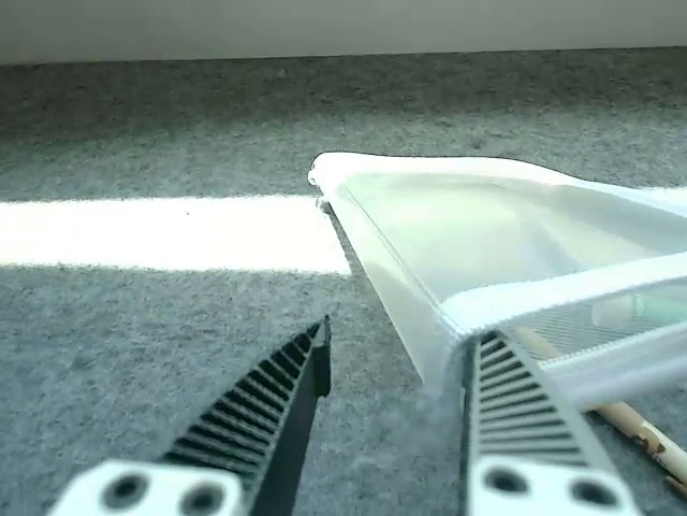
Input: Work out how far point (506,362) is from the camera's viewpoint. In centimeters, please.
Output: 10
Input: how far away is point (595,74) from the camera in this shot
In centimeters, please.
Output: 40
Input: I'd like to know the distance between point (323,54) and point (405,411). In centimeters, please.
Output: 33
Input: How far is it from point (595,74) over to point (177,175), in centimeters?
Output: 34
